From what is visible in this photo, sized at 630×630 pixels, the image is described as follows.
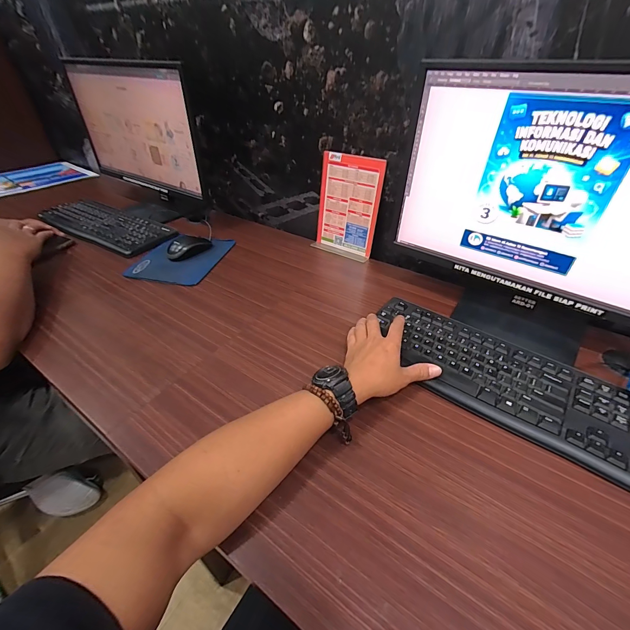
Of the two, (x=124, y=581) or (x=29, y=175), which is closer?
(x=124, y=581)

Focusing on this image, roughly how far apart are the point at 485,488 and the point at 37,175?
1.755 meters

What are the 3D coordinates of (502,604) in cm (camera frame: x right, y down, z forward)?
(16.2, 25.1, 27.3)

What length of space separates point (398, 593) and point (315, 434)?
0.153m

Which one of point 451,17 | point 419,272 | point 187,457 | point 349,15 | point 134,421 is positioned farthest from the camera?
point 419,272

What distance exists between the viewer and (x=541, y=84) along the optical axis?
384mm

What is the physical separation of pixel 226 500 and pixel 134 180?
1.062 m

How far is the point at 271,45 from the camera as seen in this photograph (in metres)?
0.650

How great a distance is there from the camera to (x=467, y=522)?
32.1 centimetres

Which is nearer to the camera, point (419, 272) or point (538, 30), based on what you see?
point (538, 30)

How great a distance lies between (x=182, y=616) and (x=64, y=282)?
35.17 inches

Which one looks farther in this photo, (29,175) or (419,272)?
(29,175)

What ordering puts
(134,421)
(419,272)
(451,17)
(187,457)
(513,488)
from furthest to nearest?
(419,272), (451,17), (134,421), (513,488), (187,457)

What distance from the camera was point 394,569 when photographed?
0.953 ft

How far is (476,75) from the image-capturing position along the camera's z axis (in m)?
0.418

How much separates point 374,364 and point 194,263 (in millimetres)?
502

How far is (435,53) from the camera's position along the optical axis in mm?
509

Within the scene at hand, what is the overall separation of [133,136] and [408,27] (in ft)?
2.402

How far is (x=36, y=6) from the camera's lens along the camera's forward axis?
3.289 ft

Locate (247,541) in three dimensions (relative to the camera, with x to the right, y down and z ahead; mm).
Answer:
(-66, 222, 309)

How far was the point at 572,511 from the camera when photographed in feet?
1.065

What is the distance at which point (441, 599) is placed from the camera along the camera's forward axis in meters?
0.274

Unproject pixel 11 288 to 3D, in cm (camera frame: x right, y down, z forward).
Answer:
(-51.5, -4.5, 53.3)
